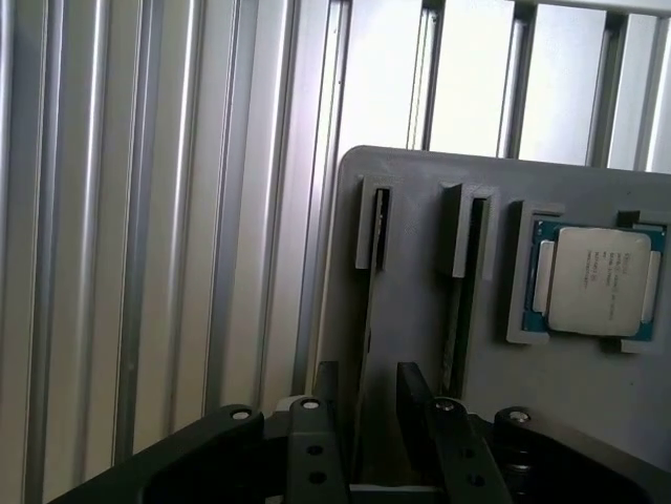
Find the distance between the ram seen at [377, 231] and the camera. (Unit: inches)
6.0 in from the camera.
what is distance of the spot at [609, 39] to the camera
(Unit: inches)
The camera is 7.1 in from the spot at [609, 39].
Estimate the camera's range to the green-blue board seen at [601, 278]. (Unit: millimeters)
It's 161 mm away.
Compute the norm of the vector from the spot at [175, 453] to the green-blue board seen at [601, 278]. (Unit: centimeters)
Roughly 16.1 cm in a straight line.
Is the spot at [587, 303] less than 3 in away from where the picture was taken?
no
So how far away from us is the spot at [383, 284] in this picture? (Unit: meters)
About 0.176 m from the camera.
